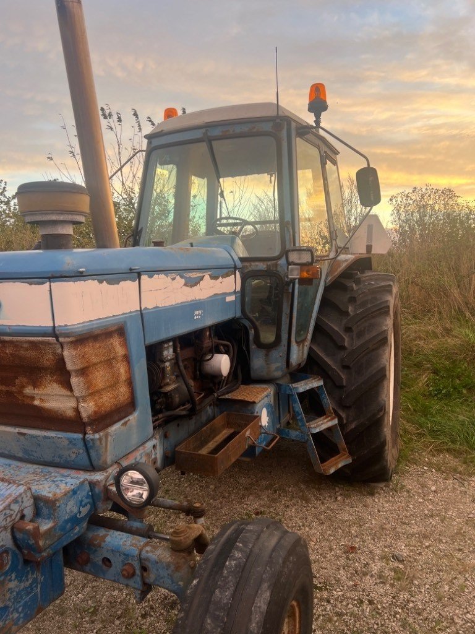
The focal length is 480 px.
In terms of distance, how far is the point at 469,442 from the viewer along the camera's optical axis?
3.47 metres

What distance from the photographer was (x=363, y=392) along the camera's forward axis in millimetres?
2684

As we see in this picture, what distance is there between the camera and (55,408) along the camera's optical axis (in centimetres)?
154

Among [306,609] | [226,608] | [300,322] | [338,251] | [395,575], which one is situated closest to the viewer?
[226,608]

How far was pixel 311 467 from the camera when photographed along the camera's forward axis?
3199 millimetres

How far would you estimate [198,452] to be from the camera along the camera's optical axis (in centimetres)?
209

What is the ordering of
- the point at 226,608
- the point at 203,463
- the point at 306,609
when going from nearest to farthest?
the point at 226,608
the point at 306,609
the point at 203,463

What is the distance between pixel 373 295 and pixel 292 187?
93 centimetres

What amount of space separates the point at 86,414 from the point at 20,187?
819 mm

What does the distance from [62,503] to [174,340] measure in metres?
0.79

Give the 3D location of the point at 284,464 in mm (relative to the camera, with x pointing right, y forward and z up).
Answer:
(320, 3256, -992)

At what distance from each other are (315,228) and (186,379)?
144 cm

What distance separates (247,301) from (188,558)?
4.73ft

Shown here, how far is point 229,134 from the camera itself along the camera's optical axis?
2666 mm

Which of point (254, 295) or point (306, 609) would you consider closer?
point (306, 609)

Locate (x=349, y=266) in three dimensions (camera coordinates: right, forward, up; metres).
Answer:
(0.87, 3.72, 0.39)

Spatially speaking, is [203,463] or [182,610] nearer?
[182,610]

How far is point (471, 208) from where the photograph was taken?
6973 mm

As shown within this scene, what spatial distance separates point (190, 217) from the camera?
117 inches

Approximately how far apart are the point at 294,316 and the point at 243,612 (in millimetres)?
1599

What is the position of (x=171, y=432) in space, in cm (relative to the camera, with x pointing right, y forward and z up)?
(-29, 211, -51)

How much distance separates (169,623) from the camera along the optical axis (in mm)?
2018
